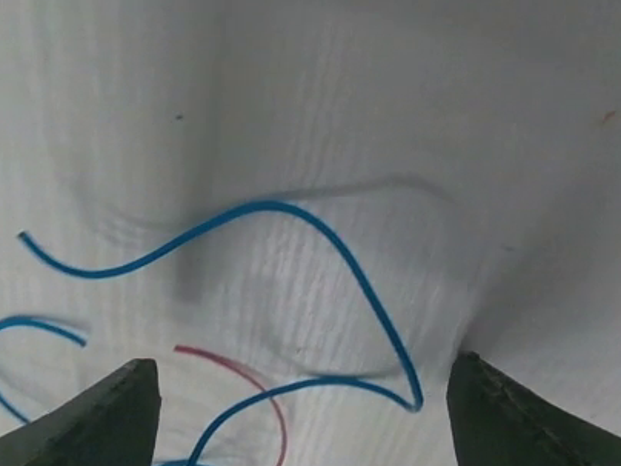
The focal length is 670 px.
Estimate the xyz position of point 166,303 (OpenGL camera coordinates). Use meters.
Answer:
(-0.036, -0.018, -0.163)

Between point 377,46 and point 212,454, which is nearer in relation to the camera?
point 377,46

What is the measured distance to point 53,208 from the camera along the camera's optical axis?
151 millimetres

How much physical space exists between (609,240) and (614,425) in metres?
0.056

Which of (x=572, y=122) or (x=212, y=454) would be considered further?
(x=212, y=454)

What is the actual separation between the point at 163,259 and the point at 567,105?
0.092 m

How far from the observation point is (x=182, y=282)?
15.7 centimetres

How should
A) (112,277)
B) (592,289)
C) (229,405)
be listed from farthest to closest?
1. (229,405)
2. (112,277)
3. (592,289)

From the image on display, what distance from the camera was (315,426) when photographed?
183mm

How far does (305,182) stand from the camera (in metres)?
0.132

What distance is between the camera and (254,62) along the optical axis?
0.119 meters

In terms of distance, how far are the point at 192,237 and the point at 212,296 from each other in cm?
1.8

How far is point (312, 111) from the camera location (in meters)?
0.123

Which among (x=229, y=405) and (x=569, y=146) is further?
(x=229, y=405)

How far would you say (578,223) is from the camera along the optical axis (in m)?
0.125

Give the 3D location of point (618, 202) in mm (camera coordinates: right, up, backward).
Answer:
(56, 6, -121)

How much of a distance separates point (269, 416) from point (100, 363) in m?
0.050

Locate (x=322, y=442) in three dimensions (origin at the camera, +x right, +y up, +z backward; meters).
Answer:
(0.003, -0.061, -0.188)

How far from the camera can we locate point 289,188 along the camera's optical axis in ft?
0.439

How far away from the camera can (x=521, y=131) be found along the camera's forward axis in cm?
11.7

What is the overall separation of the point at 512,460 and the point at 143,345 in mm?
108

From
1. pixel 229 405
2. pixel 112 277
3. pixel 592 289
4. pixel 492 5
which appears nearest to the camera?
pixel 492 5
